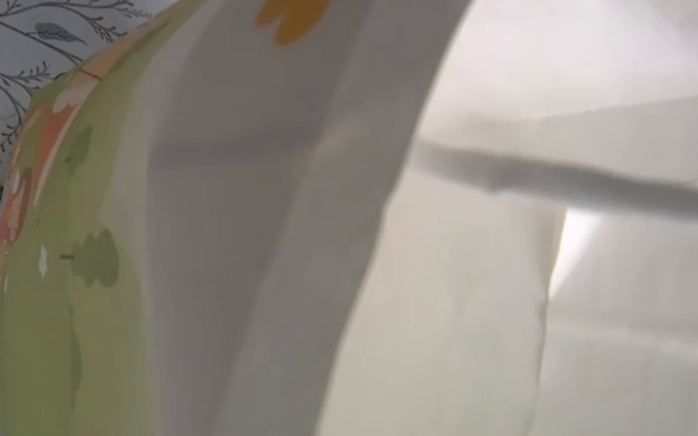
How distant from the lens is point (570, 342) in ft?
0.729

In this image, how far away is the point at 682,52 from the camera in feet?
0.505

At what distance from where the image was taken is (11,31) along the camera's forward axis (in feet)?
0.934

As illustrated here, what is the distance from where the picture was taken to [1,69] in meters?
0.278

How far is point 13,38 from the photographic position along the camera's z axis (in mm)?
285
